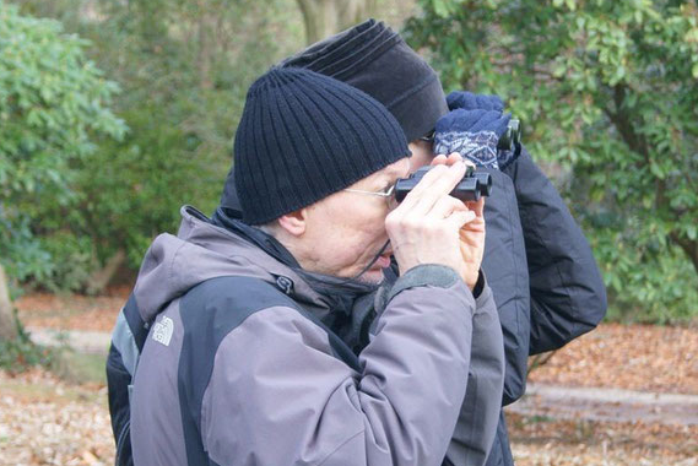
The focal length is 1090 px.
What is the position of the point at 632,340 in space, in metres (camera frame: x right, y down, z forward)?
(4.39, 1.66, 16.85)

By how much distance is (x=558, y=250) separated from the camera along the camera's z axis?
2.63m

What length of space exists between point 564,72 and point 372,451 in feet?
19.8

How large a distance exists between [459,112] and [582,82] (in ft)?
15.9

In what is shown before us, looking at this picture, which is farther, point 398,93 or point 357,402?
point 398,93

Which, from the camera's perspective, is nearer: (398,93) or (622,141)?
(398,93)

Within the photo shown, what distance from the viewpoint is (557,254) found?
8.64 feet

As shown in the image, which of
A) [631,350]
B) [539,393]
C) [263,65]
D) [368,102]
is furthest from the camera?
[263,65]

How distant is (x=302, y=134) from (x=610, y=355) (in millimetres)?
14633

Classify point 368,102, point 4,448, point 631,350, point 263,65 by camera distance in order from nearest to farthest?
point 368,102 → point 4,448 → point 631,350 → point 263,65

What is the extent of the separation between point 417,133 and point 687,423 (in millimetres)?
8816

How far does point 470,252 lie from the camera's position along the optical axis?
6.35ft

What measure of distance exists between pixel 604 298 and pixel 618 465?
464 centimetres

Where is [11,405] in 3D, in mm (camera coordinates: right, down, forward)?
(-2523, 1289, 8140)

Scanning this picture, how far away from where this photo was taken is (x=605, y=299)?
8.98 ft

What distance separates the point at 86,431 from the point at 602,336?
11.1 m

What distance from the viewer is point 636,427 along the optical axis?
1019 centimetres

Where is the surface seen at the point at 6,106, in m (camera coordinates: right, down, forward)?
(-3.18, -1.18, 10.11)

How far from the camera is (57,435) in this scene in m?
7.12

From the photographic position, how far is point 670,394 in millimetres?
13155

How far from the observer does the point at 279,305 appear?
1.73 m

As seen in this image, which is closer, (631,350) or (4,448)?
(4,448)

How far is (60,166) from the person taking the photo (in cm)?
1063
